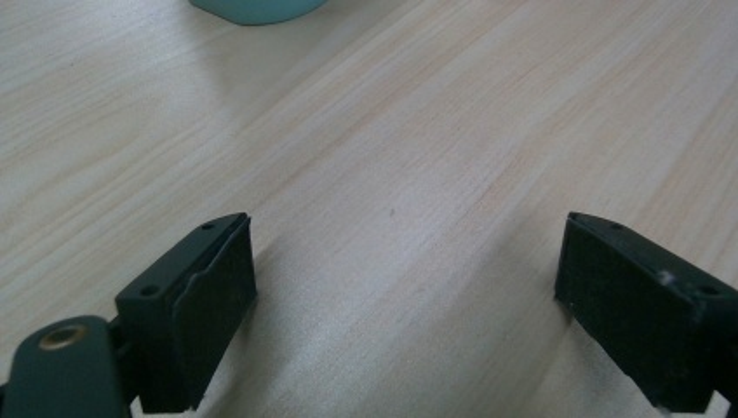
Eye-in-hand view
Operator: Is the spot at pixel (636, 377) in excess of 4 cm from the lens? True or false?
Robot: true
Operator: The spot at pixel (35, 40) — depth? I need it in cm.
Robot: Somewhere near 15.0 cm.
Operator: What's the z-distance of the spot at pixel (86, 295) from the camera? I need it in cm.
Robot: Around 10.5 cm.
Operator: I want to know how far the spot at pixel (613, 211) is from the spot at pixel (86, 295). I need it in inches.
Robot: About 6.2 in, straight-line.
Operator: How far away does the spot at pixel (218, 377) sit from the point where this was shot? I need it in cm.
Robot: 9.6 cm from the camera.
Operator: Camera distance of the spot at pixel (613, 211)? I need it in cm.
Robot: The camera is 11.7 cm from the spot at pixel (613, 211).
